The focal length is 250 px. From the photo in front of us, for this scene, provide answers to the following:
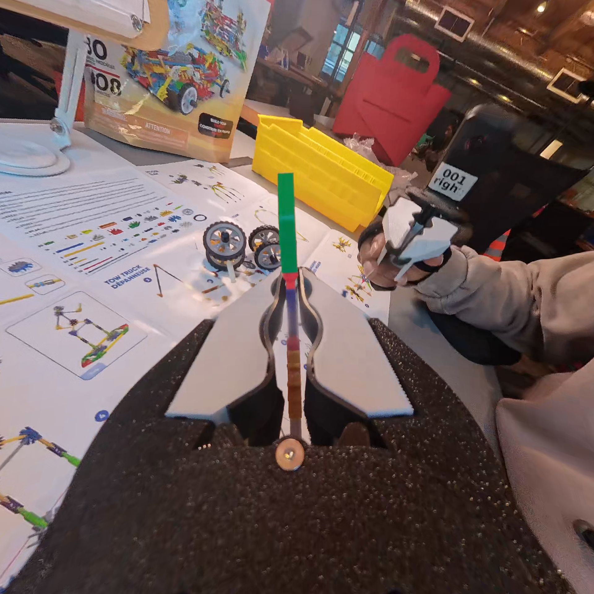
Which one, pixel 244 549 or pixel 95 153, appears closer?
pixel 244 549

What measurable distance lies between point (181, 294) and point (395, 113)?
1008 mm

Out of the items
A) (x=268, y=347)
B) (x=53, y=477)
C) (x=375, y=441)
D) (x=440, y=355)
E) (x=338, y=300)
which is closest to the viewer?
(x=375, y=441)

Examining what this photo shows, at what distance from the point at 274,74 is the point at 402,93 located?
2.97 metres

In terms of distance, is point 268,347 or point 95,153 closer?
point 268,347

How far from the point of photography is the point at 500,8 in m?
4.07

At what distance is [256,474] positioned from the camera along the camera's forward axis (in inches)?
1.93

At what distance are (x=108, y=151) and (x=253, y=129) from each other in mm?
513

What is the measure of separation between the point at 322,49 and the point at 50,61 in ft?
12.74

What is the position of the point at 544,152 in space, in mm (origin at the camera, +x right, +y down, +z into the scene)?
(4784, -2788, 4814)

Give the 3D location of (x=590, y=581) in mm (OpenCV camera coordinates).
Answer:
(192, 186, 163)

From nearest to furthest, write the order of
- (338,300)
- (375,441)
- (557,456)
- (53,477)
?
(375,441), (338,300), (53,477), (557,456)

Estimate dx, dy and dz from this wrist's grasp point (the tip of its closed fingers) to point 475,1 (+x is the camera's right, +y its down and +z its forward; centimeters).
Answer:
(305.8, -503.1, 410.5)

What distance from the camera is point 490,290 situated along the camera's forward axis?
359 mm

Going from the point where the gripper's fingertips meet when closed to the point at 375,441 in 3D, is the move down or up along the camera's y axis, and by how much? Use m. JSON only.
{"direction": "down", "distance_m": 0.049}

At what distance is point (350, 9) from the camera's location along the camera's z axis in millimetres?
4114

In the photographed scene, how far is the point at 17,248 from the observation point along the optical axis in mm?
209

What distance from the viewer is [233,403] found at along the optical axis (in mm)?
66

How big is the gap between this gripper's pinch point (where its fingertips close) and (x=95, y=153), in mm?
392

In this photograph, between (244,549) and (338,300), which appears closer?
(244,549)

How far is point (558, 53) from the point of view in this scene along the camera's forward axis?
4.21 meters

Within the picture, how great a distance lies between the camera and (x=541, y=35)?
4200mm

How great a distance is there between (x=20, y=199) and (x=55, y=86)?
2343 mm

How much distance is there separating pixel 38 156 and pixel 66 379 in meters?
0.29

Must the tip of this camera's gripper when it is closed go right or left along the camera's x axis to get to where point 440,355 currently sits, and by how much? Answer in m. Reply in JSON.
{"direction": "right", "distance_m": 0.199}

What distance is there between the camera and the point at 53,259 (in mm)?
217

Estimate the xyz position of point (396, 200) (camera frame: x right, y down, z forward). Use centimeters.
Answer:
(9.6, -9.3, 24.0)
